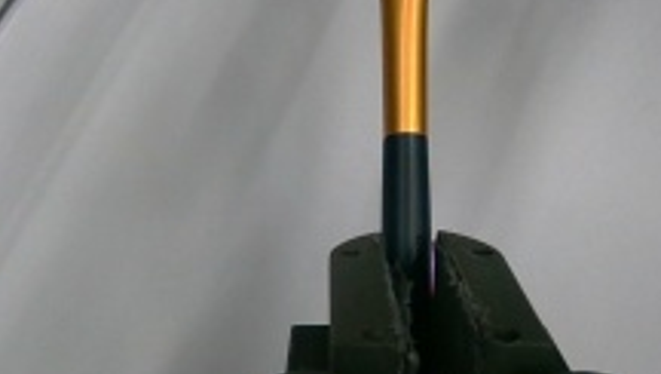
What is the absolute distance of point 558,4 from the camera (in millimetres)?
198

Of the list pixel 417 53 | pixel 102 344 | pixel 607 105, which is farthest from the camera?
pixel 607 105

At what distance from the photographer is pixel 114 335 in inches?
6.47

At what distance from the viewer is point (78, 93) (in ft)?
0.611

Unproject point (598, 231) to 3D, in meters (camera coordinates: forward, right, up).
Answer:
(0.175, 0.072, -0.012)

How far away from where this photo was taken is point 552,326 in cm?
16.6

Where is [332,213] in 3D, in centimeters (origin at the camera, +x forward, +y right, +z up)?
(17.6, 0.1, -0.7)

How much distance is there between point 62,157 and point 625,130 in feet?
0.505

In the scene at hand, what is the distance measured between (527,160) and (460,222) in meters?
0.026

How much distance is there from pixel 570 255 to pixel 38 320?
0.137 metres

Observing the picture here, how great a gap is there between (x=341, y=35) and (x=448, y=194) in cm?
5.5

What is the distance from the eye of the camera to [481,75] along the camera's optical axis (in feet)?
0.622

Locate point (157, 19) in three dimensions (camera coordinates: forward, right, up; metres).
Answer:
(0.194, -0.049, 0.047)

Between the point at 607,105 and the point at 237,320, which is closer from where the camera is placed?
the point at 237,320

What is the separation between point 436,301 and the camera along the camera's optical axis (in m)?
0.092

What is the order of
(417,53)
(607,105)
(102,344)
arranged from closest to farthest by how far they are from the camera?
(417,53) < (102,344) < (607,105)

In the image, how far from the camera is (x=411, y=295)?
92 millimetres

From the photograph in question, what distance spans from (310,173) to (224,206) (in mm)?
24

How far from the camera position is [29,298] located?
0.549 ft

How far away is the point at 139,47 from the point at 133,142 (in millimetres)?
29

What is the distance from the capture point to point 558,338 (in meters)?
0.165

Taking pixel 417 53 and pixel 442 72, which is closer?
pixel 417 53

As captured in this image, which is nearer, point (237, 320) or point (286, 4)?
point (237, 320)
